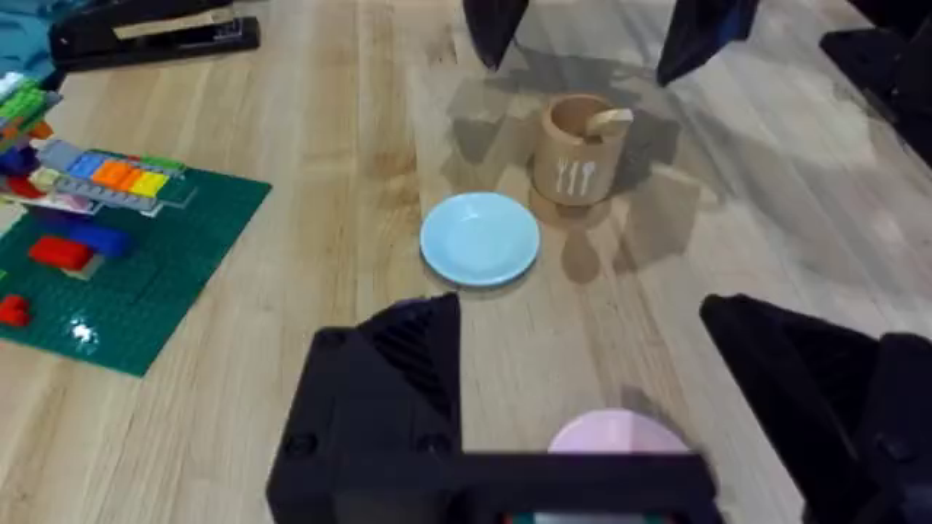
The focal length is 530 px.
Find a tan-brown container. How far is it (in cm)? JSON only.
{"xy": [574, 160], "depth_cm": 34.7}
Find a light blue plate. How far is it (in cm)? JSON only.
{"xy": [481, 233], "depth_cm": 36.3}
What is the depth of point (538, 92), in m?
0.461
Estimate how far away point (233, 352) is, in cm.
31.7
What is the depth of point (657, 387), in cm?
29.8
